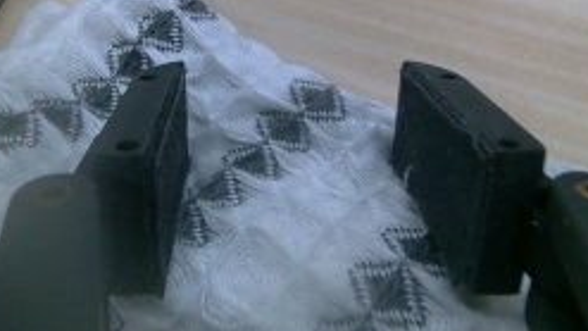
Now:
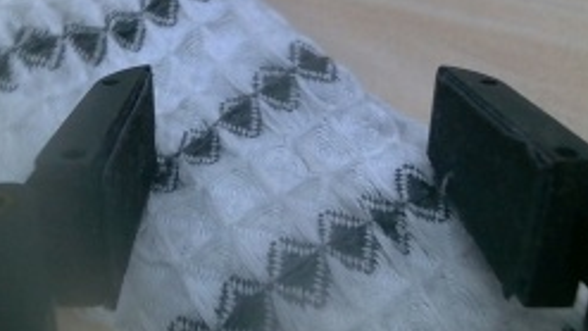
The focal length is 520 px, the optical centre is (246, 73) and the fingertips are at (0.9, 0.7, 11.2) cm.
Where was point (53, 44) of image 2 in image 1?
[24, 120]
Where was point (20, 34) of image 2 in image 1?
out of view
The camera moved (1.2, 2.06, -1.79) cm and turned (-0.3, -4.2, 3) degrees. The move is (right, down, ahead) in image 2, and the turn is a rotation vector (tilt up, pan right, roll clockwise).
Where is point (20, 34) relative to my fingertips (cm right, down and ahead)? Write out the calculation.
Same point in image 1: out of view, so can't triangulate
Depth ≈ 13.1 cm
Right of the camera = (x − centre x) × depth ÷ focal length = (20 − 246) × 13.1 ÷ 520 = -5.7 cm
Down from the camera = (y − centre y) × depth ÷ focal length = (34 − 73) × 13.1 ÷ 520 = -1.0 cm
Offset = (right, down, depth) − fingertips = (-5.7, -1.0, 13.1) − (0.9, 0.7, 11.2) = (-6.6, -1.7, 1.9) cm
Between the fingers? no
